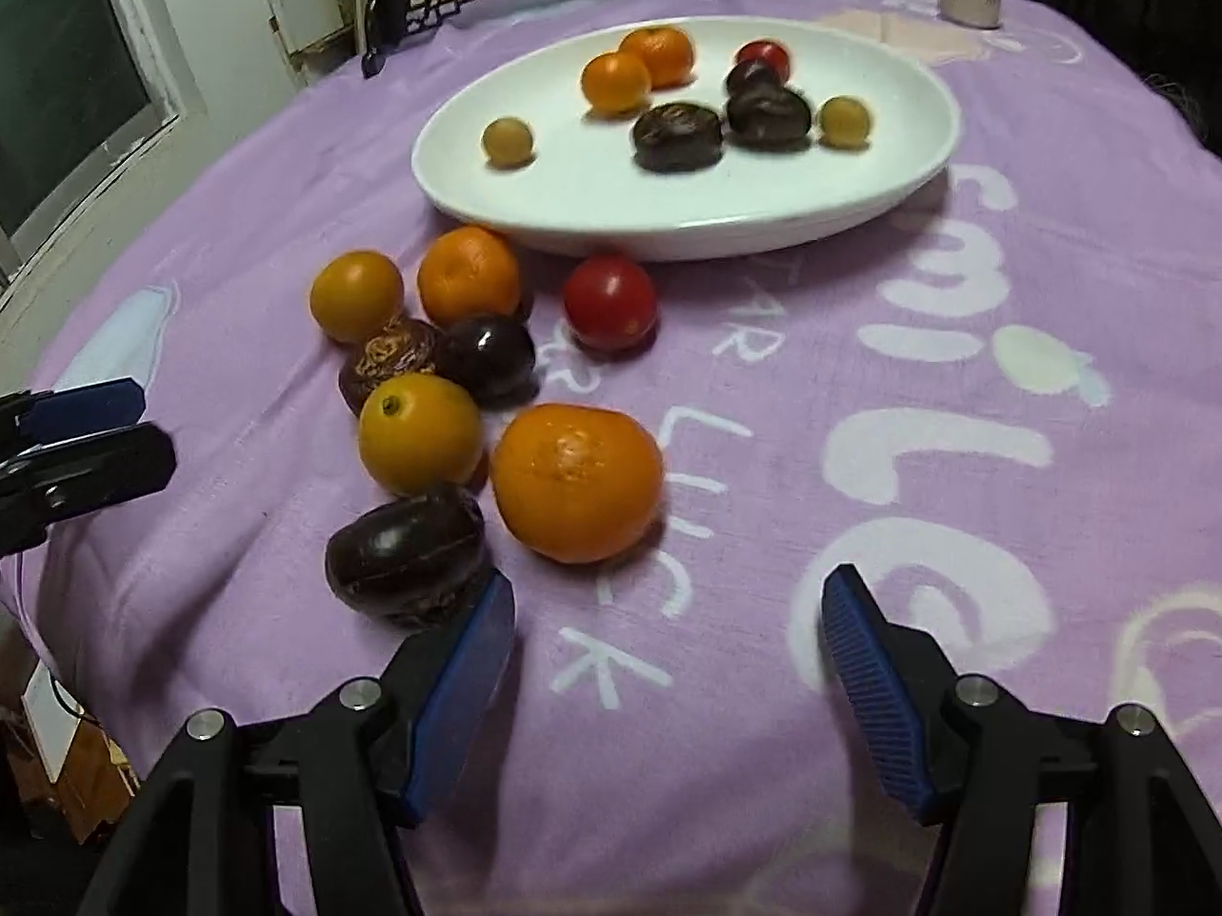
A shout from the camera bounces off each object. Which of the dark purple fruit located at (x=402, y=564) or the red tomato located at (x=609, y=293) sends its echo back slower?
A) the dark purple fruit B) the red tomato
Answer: B)
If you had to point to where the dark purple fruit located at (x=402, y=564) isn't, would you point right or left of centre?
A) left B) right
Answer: B)
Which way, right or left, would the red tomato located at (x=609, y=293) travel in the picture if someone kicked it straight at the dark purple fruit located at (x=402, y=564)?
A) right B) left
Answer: B)
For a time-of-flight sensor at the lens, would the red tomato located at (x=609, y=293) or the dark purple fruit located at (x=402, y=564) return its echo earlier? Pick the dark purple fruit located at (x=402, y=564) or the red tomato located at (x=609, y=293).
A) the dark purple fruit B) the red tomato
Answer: A)
